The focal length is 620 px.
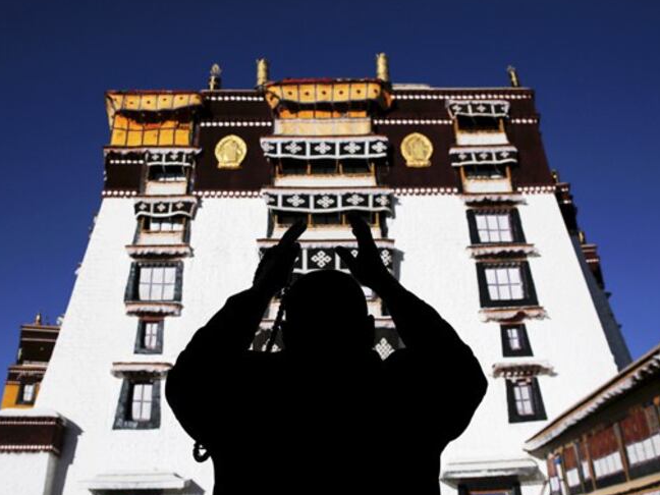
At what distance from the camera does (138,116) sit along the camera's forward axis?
87.8 feet

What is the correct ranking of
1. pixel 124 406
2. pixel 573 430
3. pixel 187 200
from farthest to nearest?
pixel 187 200 > pixel 124 406 > pixel 573 430

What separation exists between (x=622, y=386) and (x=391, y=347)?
8.97m

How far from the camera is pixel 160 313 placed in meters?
22.6

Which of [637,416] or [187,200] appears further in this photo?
[187,200]

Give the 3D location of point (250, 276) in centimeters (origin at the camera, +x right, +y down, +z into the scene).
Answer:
(-306, 110, 2352)

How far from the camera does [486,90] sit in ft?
90.9

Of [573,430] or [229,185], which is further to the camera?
[229,185]

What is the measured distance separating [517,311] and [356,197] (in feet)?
24.6

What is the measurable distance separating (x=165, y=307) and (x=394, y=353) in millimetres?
21741

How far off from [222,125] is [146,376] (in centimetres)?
1147

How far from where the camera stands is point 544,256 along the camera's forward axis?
2402cm

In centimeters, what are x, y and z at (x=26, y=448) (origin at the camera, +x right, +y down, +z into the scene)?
(-952, 631, 1920)

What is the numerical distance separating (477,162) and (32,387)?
87.1ft

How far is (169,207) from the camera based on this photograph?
972 inches

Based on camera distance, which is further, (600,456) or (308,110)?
(308,110)

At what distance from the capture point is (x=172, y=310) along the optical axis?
22.6 m

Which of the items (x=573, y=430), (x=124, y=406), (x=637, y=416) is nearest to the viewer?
(x=637, y=416)

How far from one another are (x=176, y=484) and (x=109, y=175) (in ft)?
43.1

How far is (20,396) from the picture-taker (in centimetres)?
3375

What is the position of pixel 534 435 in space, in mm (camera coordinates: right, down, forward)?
(6381, 5872, 19508)

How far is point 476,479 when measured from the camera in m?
19.3

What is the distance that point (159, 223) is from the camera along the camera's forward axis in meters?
24.8
